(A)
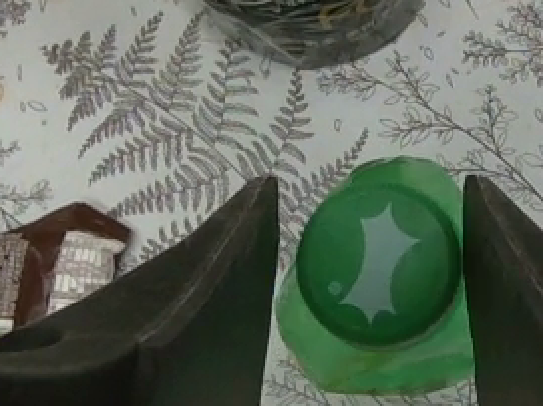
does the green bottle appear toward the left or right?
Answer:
right
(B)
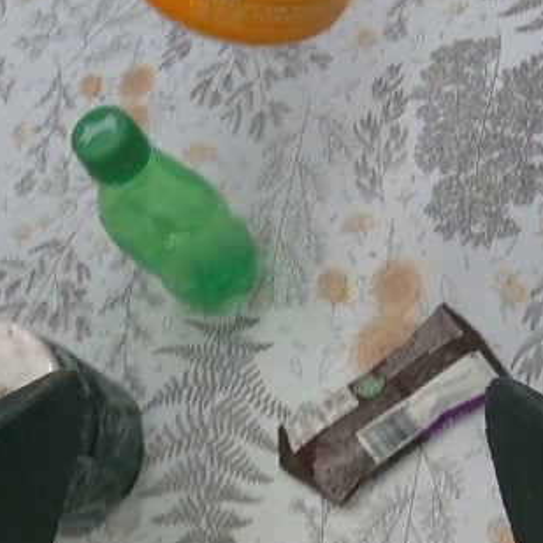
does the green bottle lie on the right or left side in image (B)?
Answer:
left
